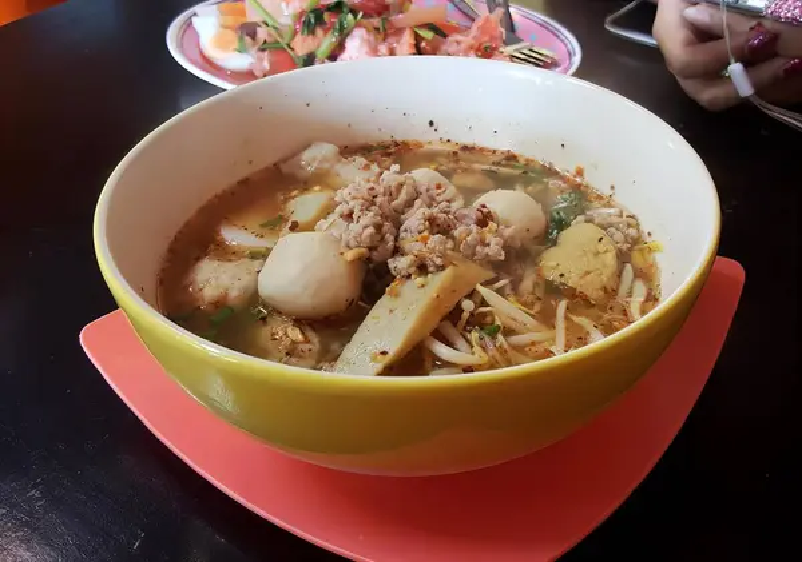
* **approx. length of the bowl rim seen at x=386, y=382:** 6 inches.
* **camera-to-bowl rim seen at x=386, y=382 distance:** 11 inches.
